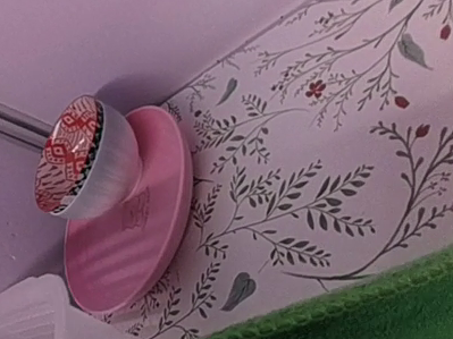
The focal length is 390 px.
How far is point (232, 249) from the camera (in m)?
0.258
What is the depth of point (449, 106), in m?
0.171
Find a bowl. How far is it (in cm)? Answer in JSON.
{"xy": [87, 169], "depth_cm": 30.8}
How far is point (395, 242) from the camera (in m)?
0.173
